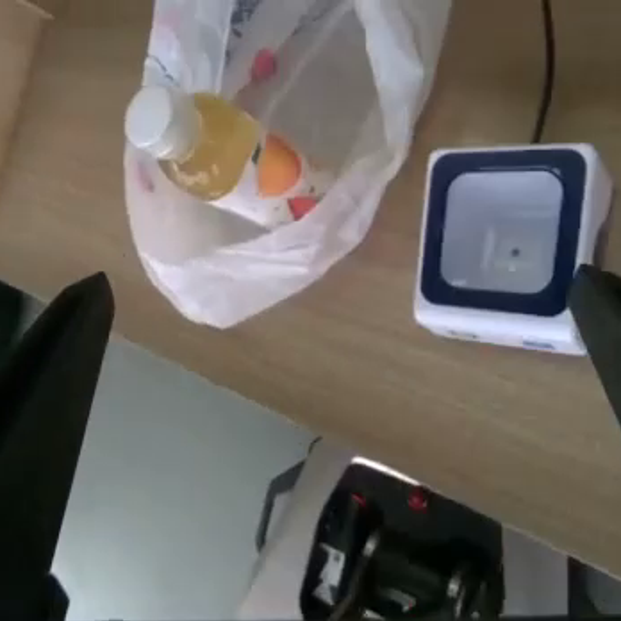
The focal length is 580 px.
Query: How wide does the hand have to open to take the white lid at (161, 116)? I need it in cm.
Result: I'd put it at 4.2 cm.
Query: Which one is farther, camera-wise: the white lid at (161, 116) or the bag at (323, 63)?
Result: Looks like the bag.
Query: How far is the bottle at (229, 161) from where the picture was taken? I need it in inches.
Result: 13.9 in from the camera.
